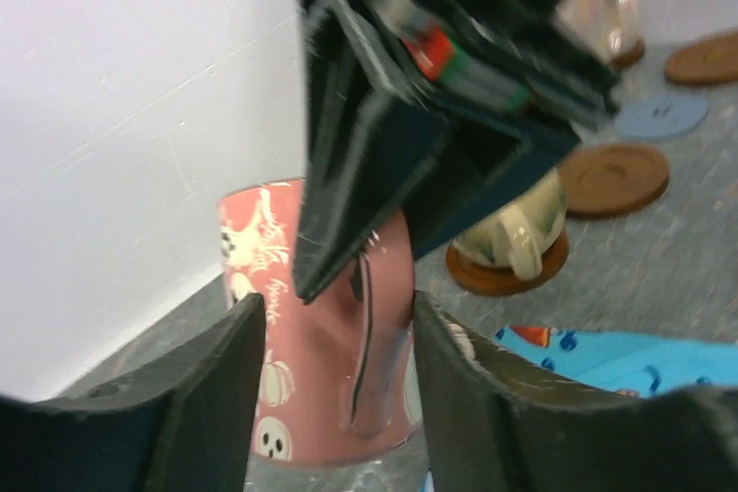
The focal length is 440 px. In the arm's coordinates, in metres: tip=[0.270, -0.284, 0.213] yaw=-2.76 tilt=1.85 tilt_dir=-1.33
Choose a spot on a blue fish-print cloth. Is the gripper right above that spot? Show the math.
Blue fish-print cloth: pixel (637, 364)
Going straight down, the gripper lands at: (338, 302)
Gap right in the picture ≈ 0.110 m
Gap up in the picture ≈ 0.049 m (measured in the arm's xy plane; from this camera angle, the point appears below the landing spot)
Picture right, in the arm's axes = (cos(yaw), sin(yaw)) = (cos(-2.76), sin(-2.76)) = (-0.928, -0.372)
Picture up, in the arm's axes = (-sin(yaw), cos(yaw)) = (0.372, -0.928)
Move = gap right × picture right + gap up × picture up = 0.110 × (-0.928, -0.372) + 0.049 × (0.372, -0.928) = (-0.084, -0.086) m
Goal = tip + move = (0.270, -0.284) + (-0.084, -0.086) = (0.186, -0.370) m
Length of the move = √((-0.084)² + (-0.086)²) = 0.120 m
Lined up (within 0.02 m)? 0.120 ≥ 0.02, so no
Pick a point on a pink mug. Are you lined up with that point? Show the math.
Pink mug: pixel (338, 409)
Going straight down, the gripper lands at: (338, 302)
Gap right in the picture ≈ -0.014 m
Gap up in the picture ≈ -0.016 m
Picture right, in the arm's axes = (cos(yaw), sin(yaw)) = (cos(-2.76), sin(-2.76)) = (-0.928, -0.372)
Picture up, in the arm's axes = (-sin(yaw), cos(yaw)) = (0.372, -0.928)
Move = gap right × picture right + gap up × picture up = -0.014 × (-0.928, -0.372) + (-0.016) × (0.372, -0.928) = (0.007, 0.020) m
Goal = tip + move = (0.270, -0.284) + (0.007, 0.020) = (0.277, -0.264) m
Length of the move = √(0.007² + 0.020²) = 0.021 m
Lined up (within 0.02 m)? 0.021 ≥ 0.02, so no
